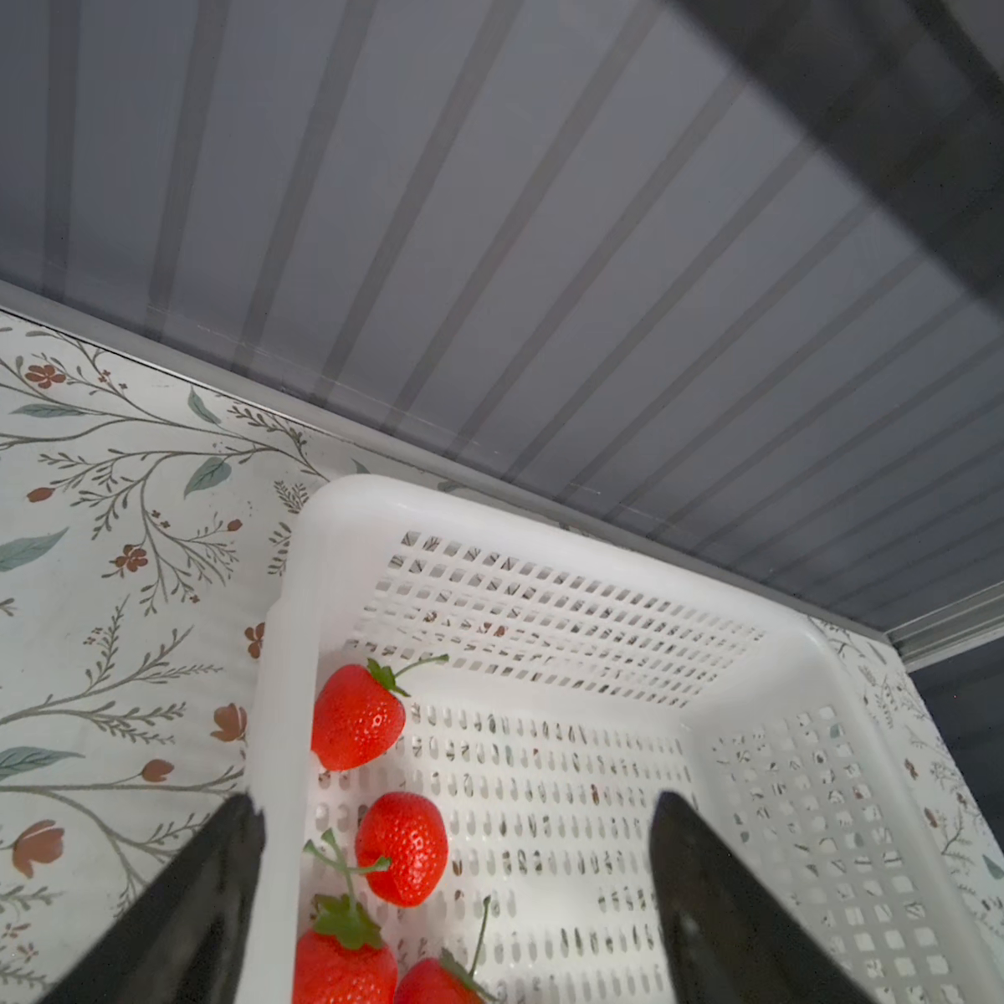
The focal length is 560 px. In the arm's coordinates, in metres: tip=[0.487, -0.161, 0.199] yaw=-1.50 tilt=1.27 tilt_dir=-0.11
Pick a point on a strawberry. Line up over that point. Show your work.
Strawberry: pixel (360, 716)
Where the gripper would land: (305, 904)
Gap right in the image: about 0.033 m
Gap up in the image: about 0.077 m
Image right, in the arm's axes = (cos(yaw), sin(yaw)) = (cos(-1.50), sin(-1.50)) = (0.071, -0.997)
Image up, in the arm's axes = (-sin(yaw), cos(yaw)) = (0.997, 0.071)
Move = gap right * image right + gap up * image up = 0.033 * (0.071, -0.997) + 0.077 * (0.997, 0.071) = (0.079, -0.027) m
Target = tip + move = (0.487, -0.161) + (0.079, -0.027) = (0.566, -0.188) m
Length of the move = sqrt(0.079^2 + (-0.027)^2) = 0.083 m
Already lined up (within 0.02 m)? 0.083 >= 0.02, so no
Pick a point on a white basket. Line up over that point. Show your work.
White basket: pixel (627, 681)
Where the gripper would land: (305, 904)
Gap right in the image: about 0.205 m
Gap up in the image: about 0.136 m
Image right, in the arm's axes = (cos(yaw), sin(yaw)) = (cos(-1.50), sin(-1.50)) = (0.071, -0.997)
Image up, in the arm's axes = (-sin(yaw), cos(yaw)) = (0.997, 0.071)
Move = gap right * image right + gap up * image up = 0.205 * (0.071, -0.997) + 0.136 * (0.997, 0.071) = (0.150, -0.195) m
Target = tip + move = (0.487, -0.161) + (0.150, -0.195) = (0.637, -0.356) m
Length of the move = sqrt(0.150^2 + (-0.195)^2) = 0.246 m
Already lined up (within 0.02 m)? 0.246 >= 0.02, so no
